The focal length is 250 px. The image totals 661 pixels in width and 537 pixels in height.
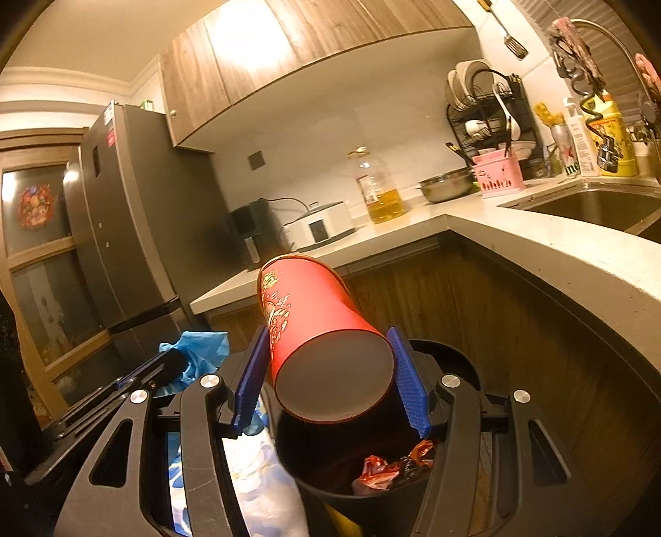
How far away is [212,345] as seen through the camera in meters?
0.169

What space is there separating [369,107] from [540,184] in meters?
0.907

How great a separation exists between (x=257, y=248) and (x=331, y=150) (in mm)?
618

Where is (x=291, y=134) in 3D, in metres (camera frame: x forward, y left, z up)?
(1.215, 0.197, 0.727)

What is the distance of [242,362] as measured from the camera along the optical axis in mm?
89

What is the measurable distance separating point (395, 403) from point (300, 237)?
0.809 metres

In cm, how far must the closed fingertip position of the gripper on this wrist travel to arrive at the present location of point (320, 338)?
4.2

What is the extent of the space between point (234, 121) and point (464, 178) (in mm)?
1093

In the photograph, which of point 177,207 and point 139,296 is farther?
point 177,207

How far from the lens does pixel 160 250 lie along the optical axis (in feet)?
2.742

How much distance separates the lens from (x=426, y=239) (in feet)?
2.329

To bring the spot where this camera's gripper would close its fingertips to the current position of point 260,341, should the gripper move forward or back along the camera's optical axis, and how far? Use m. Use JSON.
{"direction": "back", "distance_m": 0.026}

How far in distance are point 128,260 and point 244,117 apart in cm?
85.2

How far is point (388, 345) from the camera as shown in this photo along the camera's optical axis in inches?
3.94

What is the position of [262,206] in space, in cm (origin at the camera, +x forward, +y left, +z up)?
(117.9, 32.2, 30.9)

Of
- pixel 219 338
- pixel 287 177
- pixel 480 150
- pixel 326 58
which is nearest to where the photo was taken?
pixel 219 338

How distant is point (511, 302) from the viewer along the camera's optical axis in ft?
1.320

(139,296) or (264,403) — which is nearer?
(264,403)

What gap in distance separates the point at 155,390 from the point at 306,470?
21.1 cm

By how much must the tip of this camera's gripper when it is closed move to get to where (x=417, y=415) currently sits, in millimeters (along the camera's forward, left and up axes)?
(-55, -30, -14)

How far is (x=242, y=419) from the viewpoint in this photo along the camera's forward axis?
2.68 inches

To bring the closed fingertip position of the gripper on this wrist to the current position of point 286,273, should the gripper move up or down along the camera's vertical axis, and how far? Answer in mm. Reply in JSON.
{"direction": "up", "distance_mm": 35}

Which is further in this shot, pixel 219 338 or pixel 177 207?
pixel 177 207

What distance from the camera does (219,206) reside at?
1298 mm

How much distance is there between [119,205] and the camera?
72.7 cm

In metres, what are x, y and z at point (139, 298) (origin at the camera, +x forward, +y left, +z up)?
(0.824, 0.765, -0.115)

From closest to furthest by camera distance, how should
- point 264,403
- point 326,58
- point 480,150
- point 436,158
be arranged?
point 264,403 → point 326,58 → point 480,150 → point 436,158
